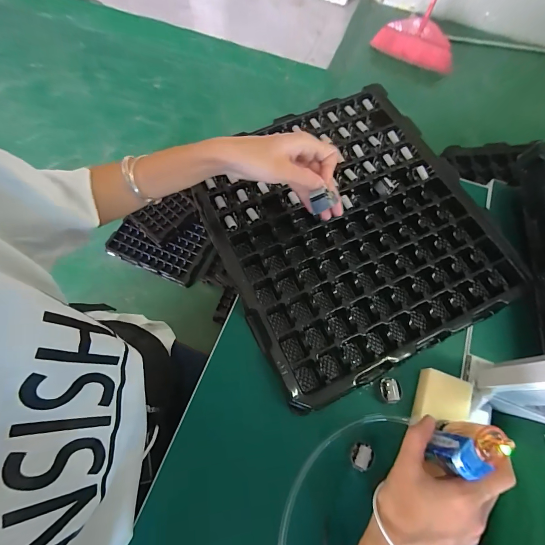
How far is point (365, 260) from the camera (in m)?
0.427
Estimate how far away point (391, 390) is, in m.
0.353
